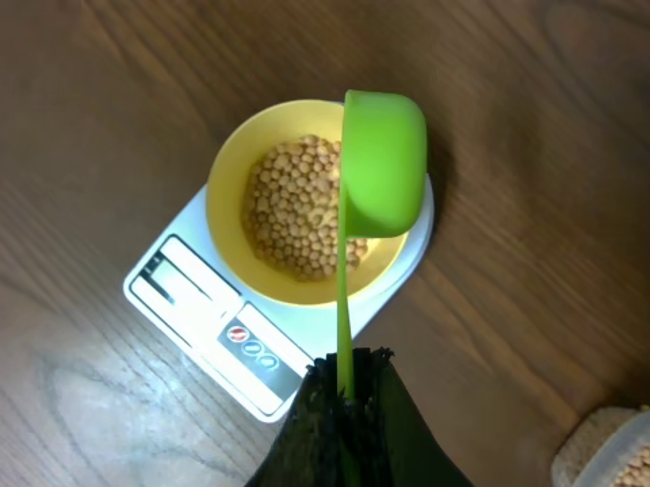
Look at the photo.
Find the depth of pixel 214,65. Measure in mm. Tell me briefly. Roughly 342 millimeters from the viewpoint.
How far into the scene is pixel 569,242, counting from the camera (mm)? Answer in a sentence. Pixel 569,242 sits about 327 millimeters away.
Tell me how far into the scene pixel 65,295 sits, measured from the camera. Measure in mm. Tell me briefly. Around 341 millimeters.
How much distance separates the camera from pixel 129,334 (mm)? Tell me briefly. 339 millimeters from the camera.
distance from pixel 211,137 to pixel 214,65 (mm)? Tell me briefly. Best guess: 57 millimeters.
